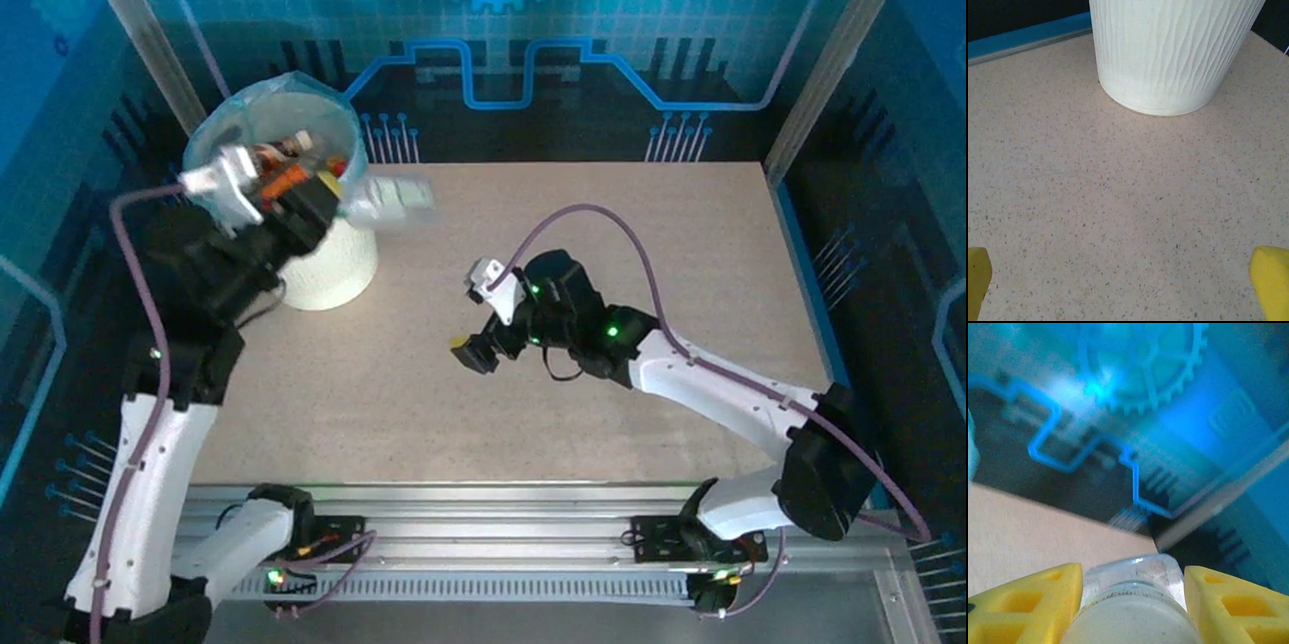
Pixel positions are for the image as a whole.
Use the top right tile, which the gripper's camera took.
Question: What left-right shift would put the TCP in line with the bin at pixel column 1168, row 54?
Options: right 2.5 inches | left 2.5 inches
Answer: right 2.5 inches

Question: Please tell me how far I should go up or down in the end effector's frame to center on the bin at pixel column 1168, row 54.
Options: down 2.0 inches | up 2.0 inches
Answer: up 2.0 inches

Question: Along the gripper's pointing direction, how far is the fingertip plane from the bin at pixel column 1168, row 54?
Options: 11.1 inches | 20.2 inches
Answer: 11.1 inches

